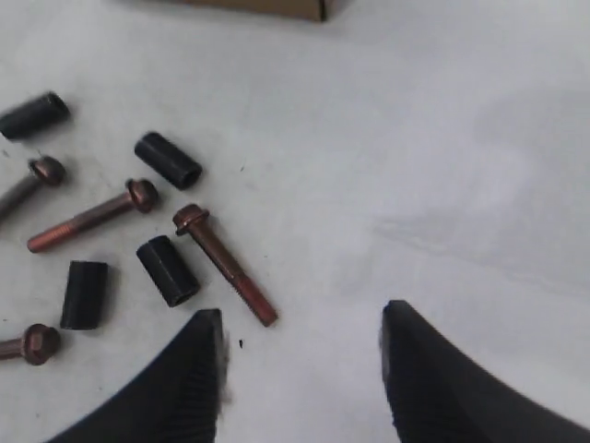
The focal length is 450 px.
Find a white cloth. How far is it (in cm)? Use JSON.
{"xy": [442, 167], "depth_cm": 23.7}
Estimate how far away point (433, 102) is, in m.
0.245
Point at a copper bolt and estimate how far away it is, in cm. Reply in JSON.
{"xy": [226, 264], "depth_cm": 22.9}
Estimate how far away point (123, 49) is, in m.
0.268
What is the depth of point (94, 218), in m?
0.240
